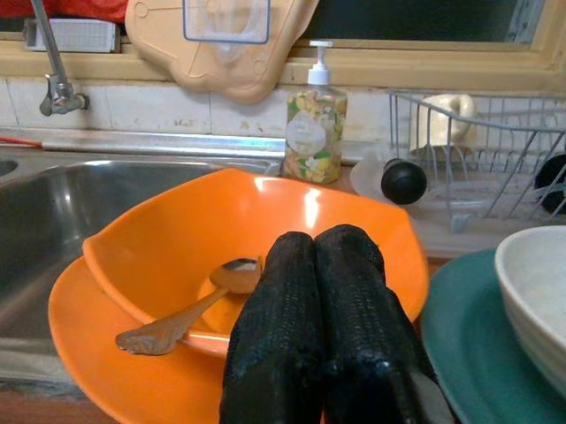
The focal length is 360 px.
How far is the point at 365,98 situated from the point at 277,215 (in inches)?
13.89

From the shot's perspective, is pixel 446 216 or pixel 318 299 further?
pixel 446 216

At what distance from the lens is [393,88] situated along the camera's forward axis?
22.15 inches

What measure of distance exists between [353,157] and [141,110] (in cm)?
37.5

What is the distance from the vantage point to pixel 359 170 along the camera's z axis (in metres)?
0.484

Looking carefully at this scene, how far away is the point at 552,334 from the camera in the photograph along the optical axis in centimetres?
14.1

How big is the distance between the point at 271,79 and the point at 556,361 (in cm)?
51.4

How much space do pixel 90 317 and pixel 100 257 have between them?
53mm

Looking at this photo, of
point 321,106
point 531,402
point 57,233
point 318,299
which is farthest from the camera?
point 57,233

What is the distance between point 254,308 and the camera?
6.8 centimetres

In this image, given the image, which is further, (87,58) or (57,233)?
(87,58)

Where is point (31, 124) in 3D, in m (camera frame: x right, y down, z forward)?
(-0.465, -0.156, 0.653)

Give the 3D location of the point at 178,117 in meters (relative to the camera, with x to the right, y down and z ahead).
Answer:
(-0.183, -0.159, 0.616)

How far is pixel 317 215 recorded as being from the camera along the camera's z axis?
0.289 m

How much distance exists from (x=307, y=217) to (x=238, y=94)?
35.3cm

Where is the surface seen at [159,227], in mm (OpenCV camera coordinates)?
(-87, 13, 249)

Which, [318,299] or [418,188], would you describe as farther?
[418,188]

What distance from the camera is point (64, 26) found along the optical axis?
1.997 ft

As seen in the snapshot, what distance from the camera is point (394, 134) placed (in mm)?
578

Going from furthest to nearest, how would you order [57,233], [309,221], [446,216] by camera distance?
[57,233] → [446,216] → [309,221]

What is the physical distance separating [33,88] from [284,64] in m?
0.449

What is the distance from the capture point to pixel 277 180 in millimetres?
304

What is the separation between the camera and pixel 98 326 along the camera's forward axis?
209 millimetres
